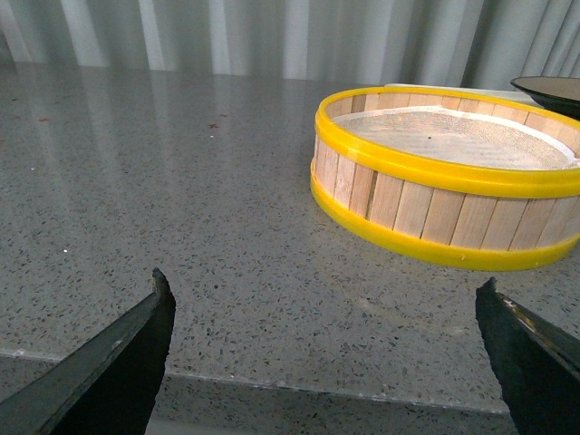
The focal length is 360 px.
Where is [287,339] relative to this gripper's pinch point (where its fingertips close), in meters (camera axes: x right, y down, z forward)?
(-0.010, 0.036, 0.076)

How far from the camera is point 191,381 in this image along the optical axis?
0.161 meters

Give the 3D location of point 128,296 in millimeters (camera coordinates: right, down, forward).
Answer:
(-89, 41, 198)

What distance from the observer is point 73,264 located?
0.219m

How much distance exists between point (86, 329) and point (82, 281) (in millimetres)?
39

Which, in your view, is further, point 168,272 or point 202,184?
point 202,184

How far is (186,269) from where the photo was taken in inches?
8.63

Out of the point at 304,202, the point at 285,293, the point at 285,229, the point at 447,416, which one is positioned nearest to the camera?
the point at 447,416

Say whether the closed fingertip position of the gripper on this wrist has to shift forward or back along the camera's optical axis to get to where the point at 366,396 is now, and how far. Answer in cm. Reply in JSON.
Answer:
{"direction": "forward", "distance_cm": 5.3}

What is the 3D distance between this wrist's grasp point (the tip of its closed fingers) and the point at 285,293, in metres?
0.106

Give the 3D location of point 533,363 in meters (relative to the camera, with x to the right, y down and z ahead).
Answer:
(0.054, 0.031, 0.079)

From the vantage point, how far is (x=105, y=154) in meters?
0.366

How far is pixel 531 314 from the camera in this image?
0.085 meters

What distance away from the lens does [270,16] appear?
711 mm

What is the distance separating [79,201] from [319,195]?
0.190m

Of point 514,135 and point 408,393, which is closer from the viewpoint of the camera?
point 408,393

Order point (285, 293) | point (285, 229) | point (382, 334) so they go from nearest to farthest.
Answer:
point (382, 334)
point (285, 293)
point (285, 229)

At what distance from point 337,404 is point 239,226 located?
0.143 m

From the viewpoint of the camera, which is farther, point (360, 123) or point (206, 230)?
point (360, 123)

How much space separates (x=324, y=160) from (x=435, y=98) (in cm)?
19.2

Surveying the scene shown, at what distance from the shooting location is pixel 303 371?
163 mm

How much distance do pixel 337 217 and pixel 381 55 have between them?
0.562m

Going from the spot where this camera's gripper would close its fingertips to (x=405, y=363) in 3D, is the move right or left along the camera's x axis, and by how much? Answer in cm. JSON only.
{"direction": "right", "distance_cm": 4.5}

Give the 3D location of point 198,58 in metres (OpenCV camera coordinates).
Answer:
(-0.191, -0.346, 0.758)

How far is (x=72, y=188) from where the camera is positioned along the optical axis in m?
0.301

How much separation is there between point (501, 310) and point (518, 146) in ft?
1.039

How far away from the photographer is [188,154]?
37.6 centimetres
